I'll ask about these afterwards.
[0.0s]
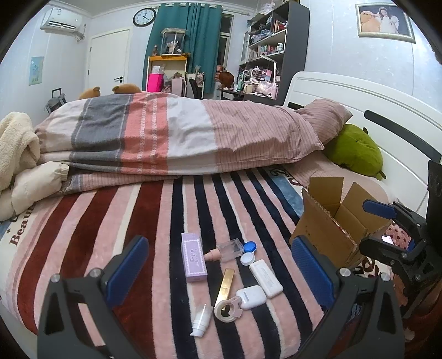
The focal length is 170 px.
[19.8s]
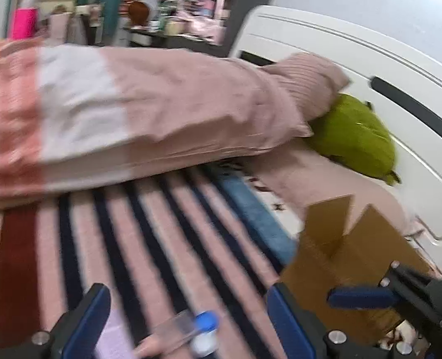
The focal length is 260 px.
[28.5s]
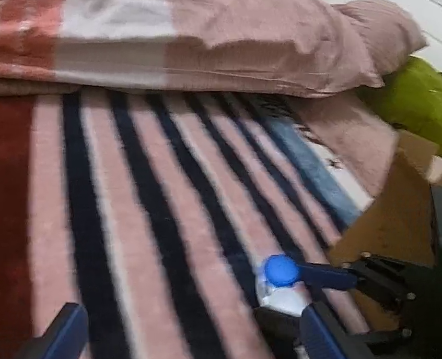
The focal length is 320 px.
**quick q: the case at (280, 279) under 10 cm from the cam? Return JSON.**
{"result": false}

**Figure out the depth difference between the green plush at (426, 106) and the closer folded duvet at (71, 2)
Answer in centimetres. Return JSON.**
{"result_cm": 29.6}

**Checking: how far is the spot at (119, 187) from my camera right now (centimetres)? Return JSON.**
{"result_cm": 30.4}

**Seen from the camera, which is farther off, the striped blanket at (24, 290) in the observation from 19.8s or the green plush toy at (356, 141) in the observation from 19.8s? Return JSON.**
{"result": "green plush toy"}

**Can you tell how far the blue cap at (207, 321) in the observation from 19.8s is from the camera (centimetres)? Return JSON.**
{"result_cm": 28.3}

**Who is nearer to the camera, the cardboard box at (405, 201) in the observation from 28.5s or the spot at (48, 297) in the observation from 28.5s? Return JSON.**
{"result": "spot at (48, 297) in the observation from 28.5s"}

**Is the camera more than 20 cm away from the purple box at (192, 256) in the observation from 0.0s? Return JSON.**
{"result": true}

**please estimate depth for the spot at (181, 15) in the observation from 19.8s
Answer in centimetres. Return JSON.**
{"result_cm": 139.6}

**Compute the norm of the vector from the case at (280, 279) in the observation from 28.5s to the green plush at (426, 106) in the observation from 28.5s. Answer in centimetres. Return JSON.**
{"result_cm": 67.3}

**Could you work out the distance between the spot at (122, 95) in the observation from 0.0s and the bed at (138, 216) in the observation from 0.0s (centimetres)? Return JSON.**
{"result_cm": 48.5}

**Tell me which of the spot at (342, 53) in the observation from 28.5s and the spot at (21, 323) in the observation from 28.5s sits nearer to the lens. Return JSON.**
{"result": "spot at (21, 323) in the observation from 28.5s"}

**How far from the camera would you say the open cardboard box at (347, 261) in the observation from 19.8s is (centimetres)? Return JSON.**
{"result_cm": 37.3}

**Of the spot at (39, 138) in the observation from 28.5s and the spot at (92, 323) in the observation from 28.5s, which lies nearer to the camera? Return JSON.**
{"result": "spot at (92, 323) in the observation from 28.5s"}

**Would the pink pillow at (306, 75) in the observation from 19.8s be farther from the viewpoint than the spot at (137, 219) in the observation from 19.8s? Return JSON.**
{"result": true}

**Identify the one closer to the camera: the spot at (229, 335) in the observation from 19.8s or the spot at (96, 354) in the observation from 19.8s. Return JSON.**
{"result": "spot at (96, 354) in the observation from 19.8s"}

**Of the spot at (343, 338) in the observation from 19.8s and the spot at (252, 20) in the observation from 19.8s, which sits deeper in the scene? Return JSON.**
{"result": "spot at (252, 20) in the observation from 19.8s"}

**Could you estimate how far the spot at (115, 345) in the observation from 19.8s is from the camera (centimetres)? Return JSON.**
{"result_cm": 20.7}

